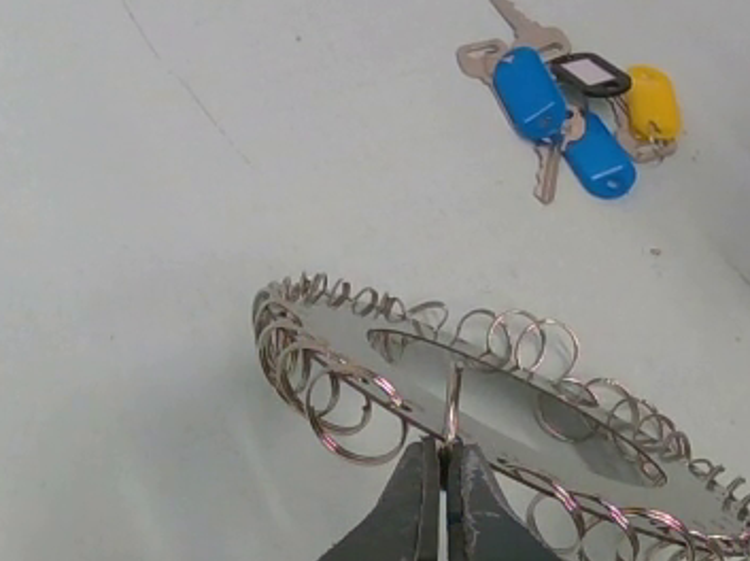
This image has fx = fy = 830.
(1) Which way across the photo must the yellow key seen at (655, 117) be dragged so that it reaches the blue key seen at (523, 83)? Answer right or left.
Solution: Left
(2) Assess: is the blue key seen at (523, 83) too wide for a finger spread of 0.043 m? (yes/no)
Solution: No
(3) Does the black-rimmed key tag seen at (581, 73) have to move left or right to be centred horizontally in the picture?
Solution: Left
